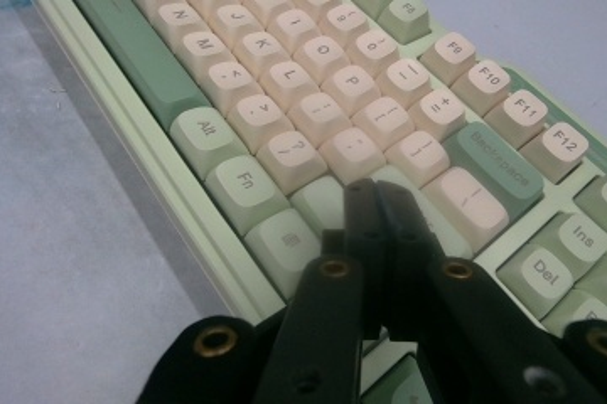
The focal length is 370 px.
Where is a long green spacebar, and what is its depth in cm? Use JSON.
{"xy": [171, 95], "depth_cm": 12.1}
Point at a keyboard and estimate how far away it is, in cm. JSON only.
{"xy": [273, 100], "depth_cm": 13.3}
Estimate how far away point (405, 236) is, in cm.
7.7
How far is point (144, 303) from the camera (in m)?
0.113
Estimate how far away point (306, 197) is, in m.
0.111
